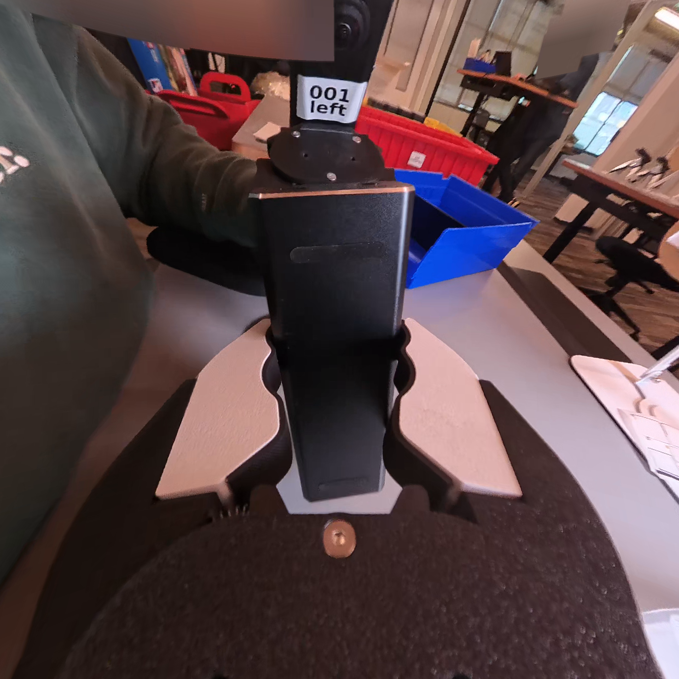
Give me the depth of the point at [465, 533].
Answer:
50 mm
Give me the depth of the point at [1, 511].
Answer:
137 mm
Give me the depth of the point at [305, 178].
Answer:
165 mm
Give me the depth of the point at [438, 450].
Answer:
69 mm
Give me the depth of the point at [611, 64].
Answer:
3888 mm
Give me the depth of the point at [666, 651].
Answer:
152 mm
